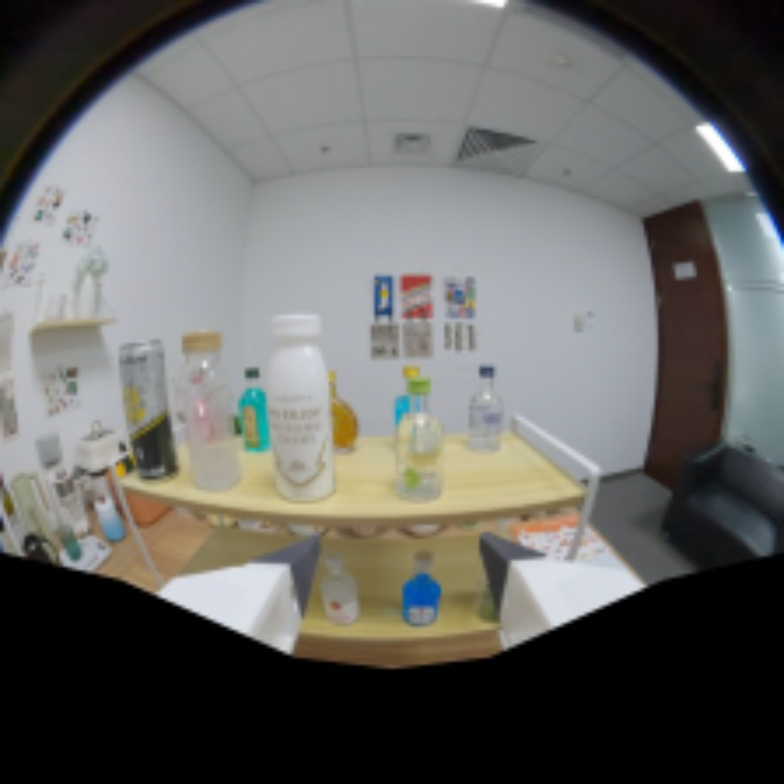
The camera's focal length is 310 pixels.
1. Is the 8 centimeters opening of the gripper too small for the tall white bottle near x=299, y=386? (yes/no)
No.
2. If the robot picked up the green cap near x=421, y=386, which horizontal direction would it need to carry it to reach the tall white bottle?
Left.
